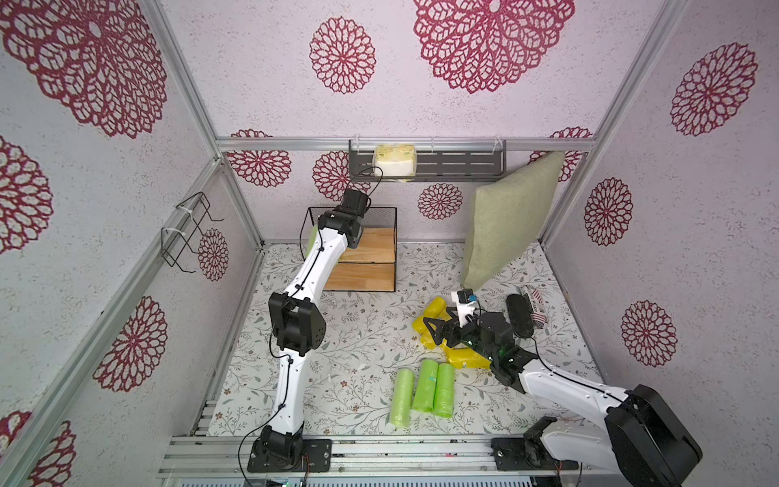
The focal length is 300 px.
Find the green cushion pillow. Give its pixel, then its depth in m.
(510, 210), 0.859 m
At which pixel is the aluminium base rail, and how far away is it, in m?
(350, 455), 0.767 m
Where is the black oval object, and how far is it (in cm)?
(522, 303), 103.3 cm
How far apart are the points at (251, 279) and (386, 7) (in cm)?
95.1
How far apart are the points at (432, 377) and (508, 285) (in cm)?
47.2
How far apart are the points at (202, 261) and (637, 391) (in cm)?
106.9
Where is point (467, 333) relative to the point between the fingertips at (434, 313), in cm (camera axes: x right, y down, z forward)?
6.3, 3.5, -10.6
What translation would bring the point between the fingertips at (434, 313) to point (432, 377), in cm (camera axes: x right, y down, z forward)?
-0.5, 18.0, 0.6
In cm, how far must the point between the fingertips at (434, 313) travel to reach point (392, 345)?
20.0
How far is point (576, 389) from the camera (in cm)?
51.2
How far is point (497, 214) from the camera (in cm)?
85.2
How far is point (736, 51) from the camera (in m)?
0.585
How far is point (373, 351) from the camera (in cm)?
93.6
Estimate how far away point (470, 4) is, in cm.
70.4
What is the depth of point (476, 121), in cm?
91.6
